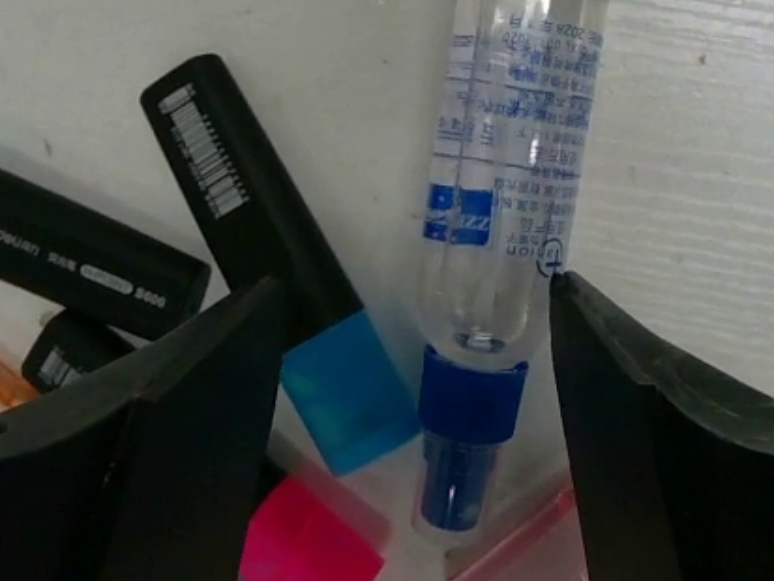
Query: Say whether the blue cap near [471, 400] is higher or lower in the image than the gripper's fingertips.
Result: lower
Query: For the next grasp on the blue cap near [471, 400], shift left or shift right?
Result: right
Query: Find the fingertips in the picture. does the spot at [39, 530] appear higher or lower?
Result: lower
